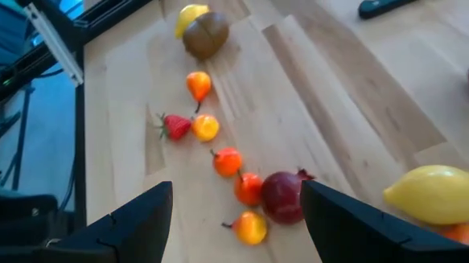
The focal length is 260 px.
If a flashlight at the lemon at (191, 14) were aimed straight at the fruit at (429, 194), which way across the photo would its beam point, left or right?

right

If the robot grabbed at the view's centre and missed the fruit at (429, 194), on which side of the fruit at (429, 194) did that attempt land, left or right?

left

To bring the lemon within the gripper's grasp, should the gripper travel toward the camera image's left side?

yes

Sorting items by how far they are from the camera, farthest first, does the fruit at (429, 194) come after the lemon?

yes

